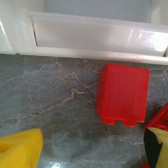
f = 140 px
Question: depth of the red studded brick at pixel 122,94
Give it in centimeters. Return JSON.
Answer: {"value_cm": 9.5}

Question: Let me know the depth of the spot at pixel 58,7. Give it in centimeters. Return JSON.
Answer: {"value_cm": 12.4}

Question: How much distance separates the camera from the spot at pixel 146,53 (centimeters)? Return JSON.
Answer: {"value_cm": 9.4}

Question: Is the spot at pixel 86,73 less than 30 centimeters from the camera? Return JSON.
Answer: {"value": true}

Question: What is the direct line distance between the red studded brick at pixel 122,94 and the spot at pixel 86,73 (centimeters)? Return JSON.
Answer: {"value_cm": 4.3}

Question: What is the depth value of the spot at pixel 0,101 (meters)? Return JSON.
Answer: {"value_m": 0.121}

